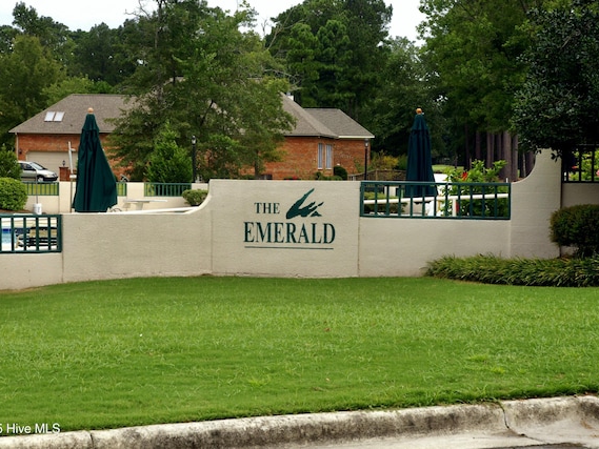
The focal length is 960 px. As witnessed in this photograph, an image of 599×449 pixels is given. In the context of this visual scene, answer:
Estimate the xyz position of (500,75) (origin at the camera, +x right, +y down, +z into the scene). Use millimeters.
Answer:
(8880, -6602, 42548)

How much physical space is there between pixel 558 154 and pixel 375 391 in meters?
9.60

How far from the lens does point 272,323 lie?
10.7m

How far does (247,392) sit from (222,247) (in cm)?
973

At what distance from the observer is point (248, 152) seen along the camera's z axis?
4922 centimetres

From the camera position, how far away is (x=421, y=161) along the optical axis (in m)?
18.4

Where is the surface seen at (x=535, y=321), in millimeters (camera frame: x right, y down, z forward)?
(2586, 1062, 10566)

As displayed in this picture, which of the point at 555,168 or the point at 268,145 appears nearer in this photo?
the point at 555,168

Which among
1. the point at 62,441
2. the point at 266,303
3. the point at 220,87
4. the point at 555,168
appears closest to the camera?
the point at 62,441

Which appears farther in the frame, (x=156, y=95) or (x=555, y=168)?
(x=156, y=95)

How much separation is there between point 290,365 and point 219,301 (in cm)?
506

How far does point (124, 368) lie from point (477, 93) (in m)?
41.3

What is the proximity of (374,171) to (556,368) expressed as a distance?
2246 inches

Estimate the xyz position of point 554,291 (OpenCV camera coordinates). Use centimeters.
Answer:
(355, 94, 1342)

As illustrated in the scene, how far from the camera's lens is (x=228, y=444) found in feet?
22.0

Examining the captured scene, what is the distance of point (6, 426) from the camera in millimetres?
6620

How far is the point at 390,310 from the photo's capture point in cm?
1190

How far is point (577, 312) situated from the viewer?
11073mm

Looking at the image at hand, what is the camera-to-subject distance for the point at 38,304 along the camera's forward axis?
45.1ft

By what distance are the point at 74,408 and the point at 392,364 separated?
2.84 meters

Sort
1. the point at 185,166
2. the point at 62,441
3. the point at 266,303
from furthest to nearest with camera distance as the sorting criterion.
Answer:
the point at 185,166 → the point at 266,303 → the point at 62,441

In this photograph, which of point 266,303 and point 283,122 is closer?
point 266,303

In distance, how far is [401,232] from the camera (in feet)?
55.4
